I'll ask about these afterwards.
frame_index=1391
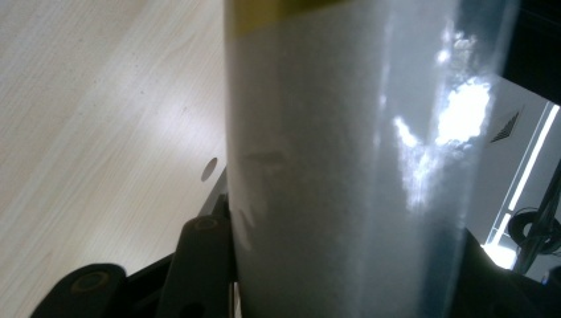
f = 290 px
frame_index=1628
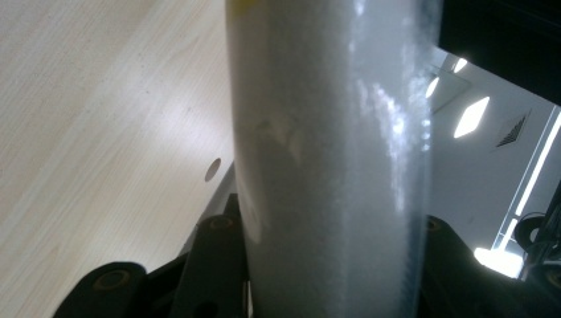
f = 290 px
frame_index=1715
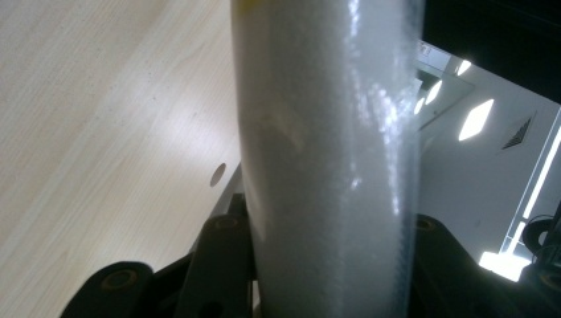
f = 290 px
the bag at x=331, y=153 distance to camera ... 5.7 cm
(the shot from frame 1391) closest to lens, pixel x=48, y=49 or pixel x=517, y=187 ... Pixel x=48, y=49
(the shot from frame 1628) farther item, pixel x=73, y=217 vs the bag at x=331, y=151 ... Pixel x=73, y=217
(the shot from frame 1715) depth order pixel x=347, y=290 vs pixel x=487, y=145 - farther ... Pixel x=487, y=145
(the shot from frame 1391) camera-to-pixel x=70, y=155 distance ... 21.4 cm
